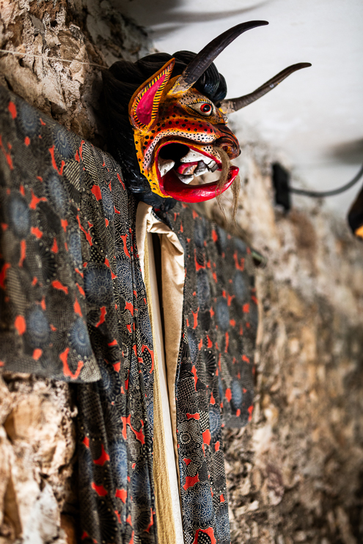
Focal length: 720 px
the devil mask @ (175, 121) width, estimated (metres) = 0.3
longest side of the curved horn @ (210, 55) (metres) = 0.2
